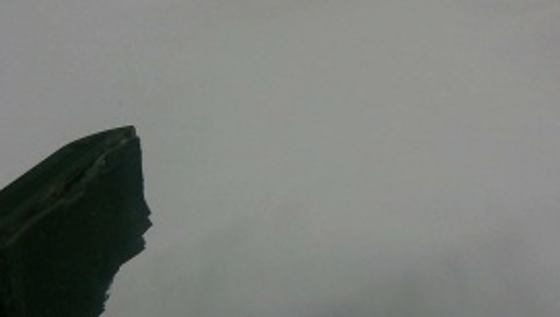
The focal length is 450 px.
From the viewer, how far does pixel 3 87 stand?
240 millimetres

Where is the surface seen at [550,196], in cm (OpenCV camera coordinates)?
(10.5, 1.5, 16.6)

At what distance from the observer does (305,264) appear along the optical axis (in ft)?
0.514

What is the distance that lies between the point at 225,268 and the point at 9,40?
211mm

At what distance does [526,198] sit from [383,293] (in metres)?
0.070

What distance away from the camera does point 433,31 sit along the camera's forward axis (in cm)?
24.8

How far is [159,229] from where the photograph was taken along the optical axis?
0.173 metres

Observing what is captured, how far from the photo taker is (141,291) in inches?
6.14

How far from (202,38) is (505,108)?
0.168m

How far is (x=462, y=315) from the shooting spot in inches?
5.49

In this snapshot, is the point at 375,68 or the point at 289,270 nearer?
the point at 289,270

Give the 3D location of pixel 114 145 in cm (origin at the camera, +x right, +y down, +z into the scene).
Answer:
(-2.9, -0.3, 8.2)

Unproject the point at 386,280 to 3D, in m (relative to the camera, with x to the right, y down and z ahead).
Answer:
(0.036, 0.041, 0.150)

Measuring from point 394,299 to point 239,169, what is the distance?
3.17 inches

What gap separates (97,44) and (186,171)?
0.122 m

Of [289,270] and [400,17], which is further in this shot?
[400,17]

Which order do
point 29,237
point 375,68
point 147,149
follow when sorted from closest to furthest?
point 29,237 < point 147,149 < point 375,68

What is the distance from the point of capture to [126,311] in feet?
0.498

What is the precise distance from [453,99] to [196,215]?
0.130 meters

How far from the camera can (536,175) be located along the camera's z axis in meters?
0.173

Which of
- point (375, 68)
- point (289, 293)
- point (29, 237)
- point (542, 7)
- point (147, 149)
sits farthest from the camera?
point (542, 7)

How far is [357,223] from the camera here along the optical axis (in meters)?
0.166

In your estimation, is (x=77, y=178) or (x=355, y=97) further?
(x=355, y=97)
